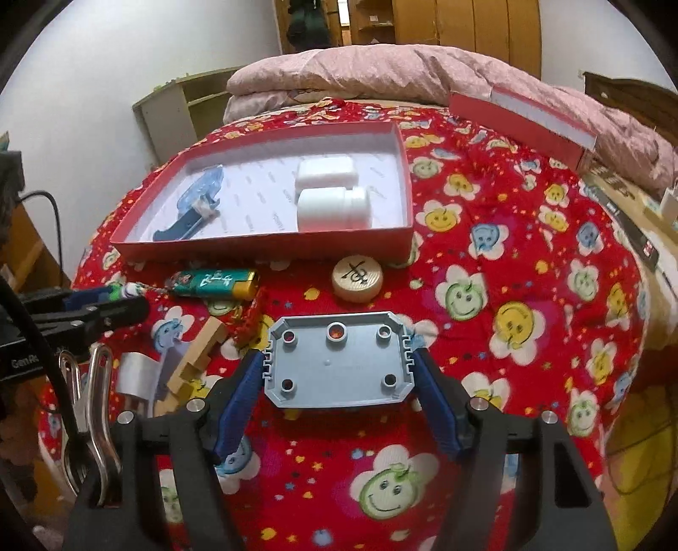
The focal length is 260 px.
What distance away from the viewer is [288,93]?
673 millimetres

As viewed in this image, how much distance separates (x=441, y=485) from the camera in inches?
3.45

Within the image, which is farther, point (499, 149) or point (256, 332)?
point (499, 149)

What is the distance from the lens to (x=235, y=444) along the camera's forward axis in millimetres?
71

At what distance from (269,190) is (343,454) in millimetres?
226

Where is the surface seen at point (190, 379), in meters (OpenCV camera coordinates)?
(-0.090, 0.058, 0.132)

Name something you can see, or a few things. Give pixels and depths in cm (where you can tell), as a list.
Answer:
- wooden block [195, 360]: 13.1 cm
- tray [263, 246]: 16.6 cm
- teal lighter [216, 284]: 16.4 cm
- flat grey plastic plate [339, 364]: 11.5 cm
- metal carabiner [93, 402]

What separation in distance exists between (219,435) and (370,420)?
7.9 centimetres

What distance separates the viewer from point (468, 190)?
208 millimetres

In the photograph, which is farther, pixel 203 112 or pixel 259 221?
pixel 203 112

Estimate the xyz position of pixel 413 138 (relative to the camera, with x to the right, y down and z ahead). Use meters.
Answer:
(0.095, -0.186, 0.286)

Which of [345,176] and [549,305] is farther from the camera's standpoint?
[345,176]

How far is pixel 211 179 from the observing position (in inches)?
9.69

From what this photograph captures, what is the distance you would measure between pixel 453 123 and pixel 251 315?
0.479 metres

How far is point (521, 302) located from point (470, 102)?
42.3 centimetres

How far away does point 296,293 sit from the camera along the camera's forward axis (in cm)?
16.6

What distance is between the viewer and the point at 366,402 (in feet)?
0.331

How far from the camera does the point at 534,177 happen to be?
0.752 ft
